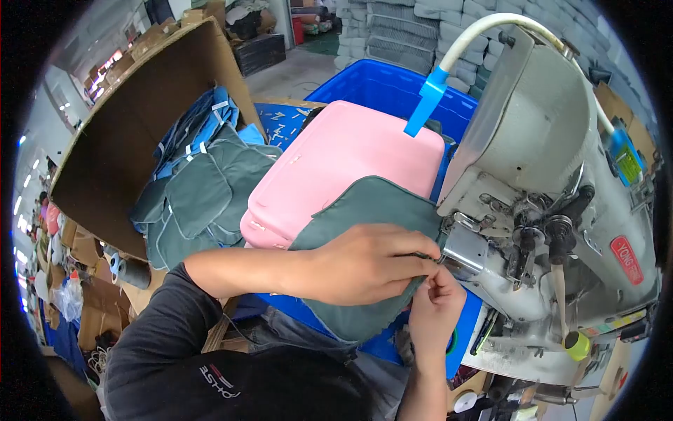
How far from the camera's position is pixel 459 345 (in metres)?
0.322

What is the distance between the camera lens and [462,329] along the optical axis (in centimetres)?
33.0

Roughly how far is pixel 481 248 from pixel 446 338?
0.125 metres

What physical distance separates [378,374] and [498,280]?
1.147 ft

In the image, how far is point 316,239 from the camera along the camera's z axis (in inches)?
11.78

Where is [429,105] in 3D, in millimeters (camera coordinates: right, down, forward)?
(63, -83, 131)

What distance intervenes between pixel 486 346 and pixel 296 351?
0.419m

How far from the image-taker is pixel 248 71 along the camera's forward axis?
75.42 inches

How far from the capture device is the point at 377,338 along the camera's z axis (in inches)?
13.85

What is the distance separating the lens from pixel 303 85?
6.104 feet

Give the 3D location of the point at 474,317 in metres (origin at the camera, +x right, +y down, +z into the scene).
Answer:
(0.262, 0.196, 0.337)

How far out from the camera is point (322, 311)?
27.1 cm

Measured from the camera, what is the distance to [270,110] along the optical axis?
0.679 metres

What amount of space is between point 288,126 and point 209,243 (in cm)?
42.5

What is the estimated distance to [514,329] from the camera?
0.827ft

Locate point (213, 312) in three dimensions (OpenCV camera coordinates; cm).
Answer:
(-19.9, 14.4, 26.8)
